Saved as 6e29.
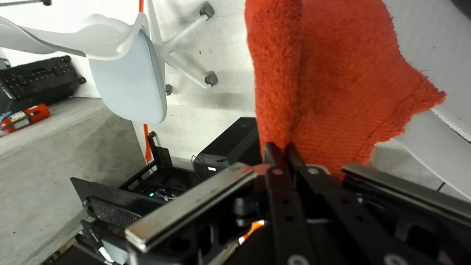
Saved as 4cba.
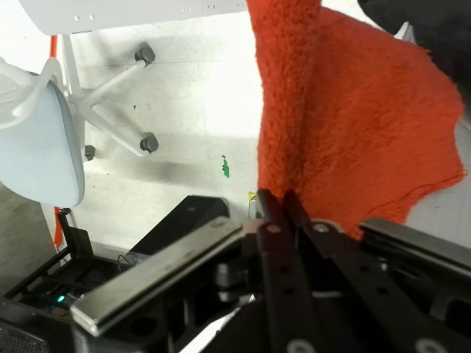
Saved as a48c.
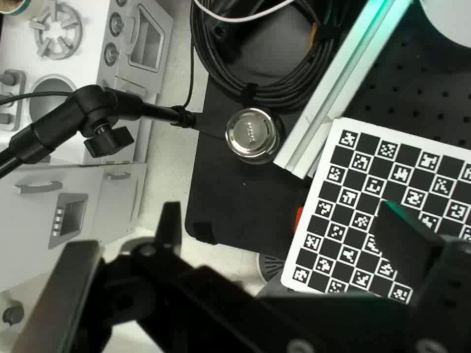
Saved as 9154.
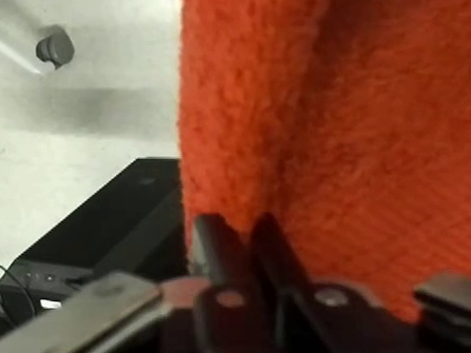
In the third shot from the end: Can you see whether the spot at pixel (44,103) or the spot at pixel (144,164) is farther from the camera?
the spot at pixel (144,164)
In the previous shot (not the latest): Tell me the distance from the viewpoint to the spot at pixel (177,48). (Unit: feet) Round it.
4 ft
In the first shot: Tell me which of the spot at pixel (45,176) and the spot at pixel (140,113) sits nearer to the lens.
the spot at pixel (140,113)
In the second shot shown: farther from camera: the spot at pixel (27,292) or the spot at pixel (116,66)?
the spot at pixel (27,292)
